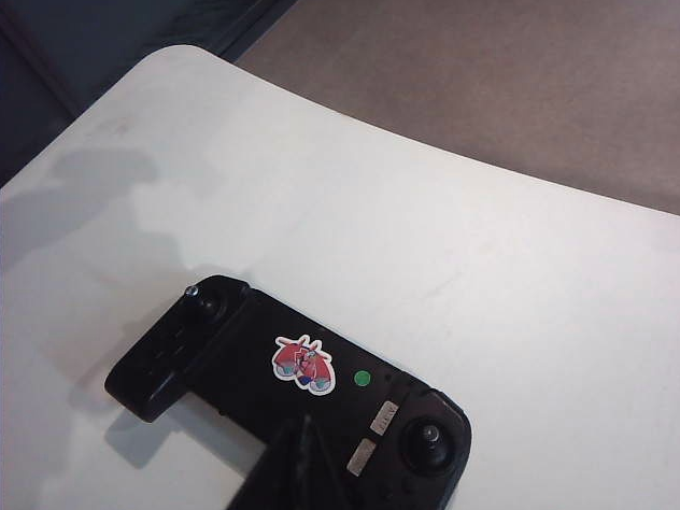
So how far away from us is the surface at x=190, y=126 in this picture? Approximately 18.9 inches.
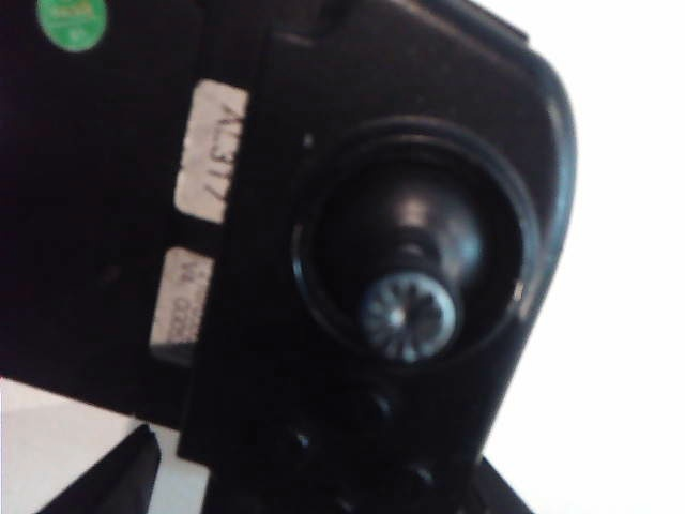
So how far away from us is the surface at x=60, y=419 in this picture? Approximately 5.1 inches.
